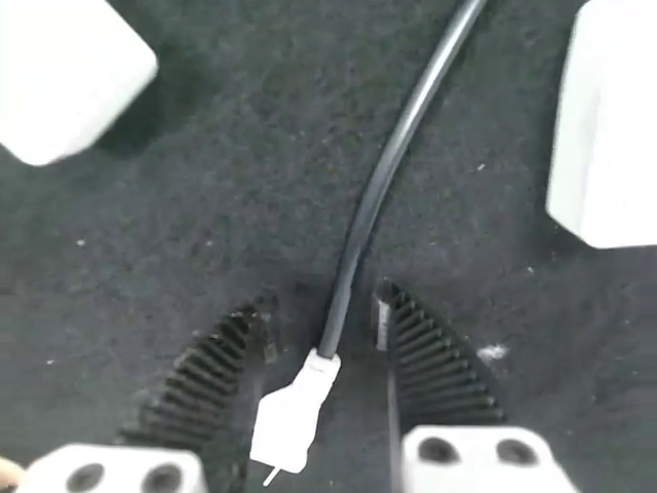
how far is pixel (360, 49) from the white block at (73, 73) in real life
(in cm)
approx. 5.7 cm
For this image, is the white block at (73, 73) less than 4 cm away from the camera?
no
What is the distance between the camera and pixel (446, 104), in cm?
approx. 10.7 cm
Camera distance of pixel (620, 178), in cm?
approx. 9.7 cm
Which one is closer to the lens, pixel (43, 399) or pixel (81, 117), in this image?
pixel (81, 117)
How far apart are pixel (446, 104) and pixel (527, 190) in real space, point to point, in cm?
approx. 3.1 cm
Can you estimate how far pixel (81, 117) is from pixel (43, 399), in cm?
approx. 10.0 cm
What's the z-distance of pixel (527, 190) from the camera, in cm?
approx. 11.6 cm
